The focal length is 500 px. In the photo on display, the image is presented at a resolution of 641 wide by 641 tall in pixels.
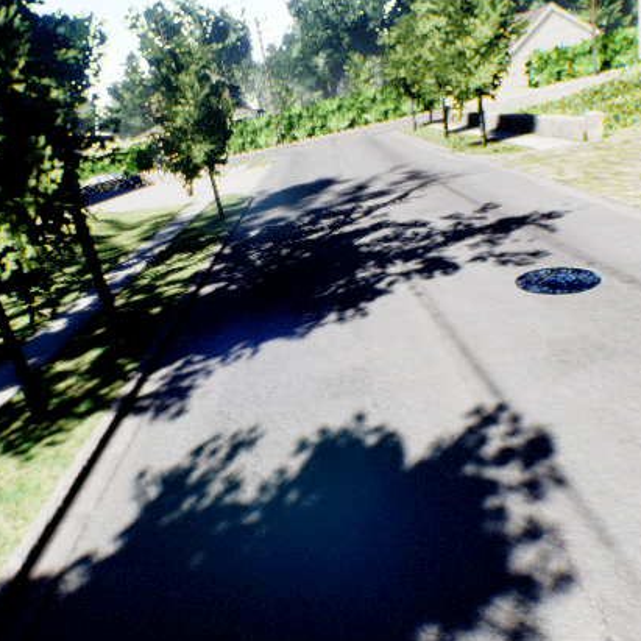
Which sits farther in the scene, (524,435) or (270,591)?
(524,435)

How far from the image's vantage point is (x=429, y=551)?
4.06 m

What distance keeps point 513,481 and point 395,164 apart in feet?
64.7

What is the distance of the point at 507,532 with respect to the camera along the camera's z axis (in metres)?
4.12

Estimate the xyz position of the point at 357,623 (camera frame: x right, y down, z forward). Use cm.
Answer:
(22, 201, 363)

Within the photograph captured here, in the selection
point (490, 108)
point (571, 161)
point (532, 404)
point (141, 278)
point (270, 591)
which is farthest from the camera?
point (490, 108)

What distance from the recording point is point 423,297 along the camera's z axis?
836 centimetres

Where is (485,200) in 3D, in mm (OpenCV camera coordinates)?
(4232, -3198, 13313)

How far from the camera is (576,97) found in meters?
29.3

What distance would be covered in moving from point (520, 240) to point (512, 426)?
576 cm

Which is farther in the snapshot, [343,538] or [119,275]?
[119,275]

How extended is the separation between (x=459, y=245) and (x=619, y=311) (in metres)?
3.91

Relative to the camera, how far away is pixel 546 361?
20.1ft

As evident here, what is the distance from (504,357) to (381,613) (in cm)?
355

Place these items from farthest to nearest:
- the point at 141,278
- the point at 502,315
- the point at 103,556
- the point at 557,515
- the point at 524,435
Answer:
1. the point at 141,278
2. the point at 502,315
3. the point at 524,435
4. the point at 103,556
5. the point at 557,515

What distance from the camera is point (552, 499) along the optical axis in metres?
4.34

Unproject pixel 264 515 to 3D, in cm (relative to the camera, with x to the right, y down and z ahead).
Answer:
(-53, 172, 462)

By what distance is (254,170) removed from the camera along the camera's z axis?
31995mm

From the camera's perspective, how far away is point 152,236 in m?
17.5

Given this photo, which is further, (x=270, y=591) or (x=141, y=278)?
(x=141, y=278)

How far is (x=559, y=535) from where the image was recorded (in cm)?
404

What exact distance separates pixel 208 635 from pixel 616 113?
25247 mm

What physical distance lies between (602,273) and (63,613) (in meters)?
8.00
